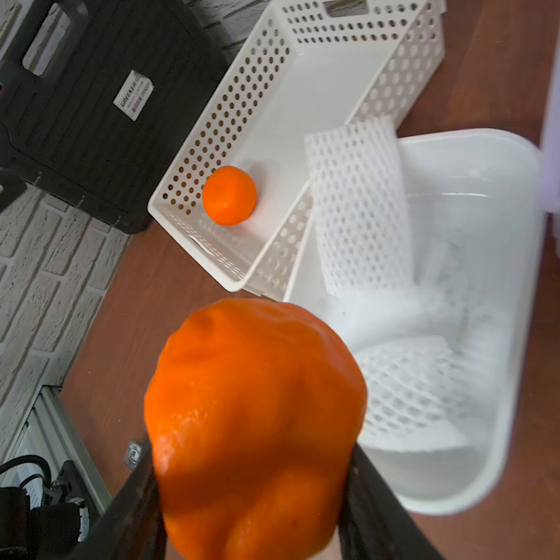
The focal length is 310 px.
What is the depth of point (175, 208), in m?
0.491
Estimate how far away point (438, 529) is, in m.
0.216
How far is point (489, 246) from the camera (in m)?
0.248
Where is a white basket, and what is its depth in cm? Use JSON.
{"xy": [318, 71], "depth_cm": 44.7}
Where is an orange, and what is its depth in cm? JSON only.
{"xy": [256, 399], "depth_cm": 7.4}
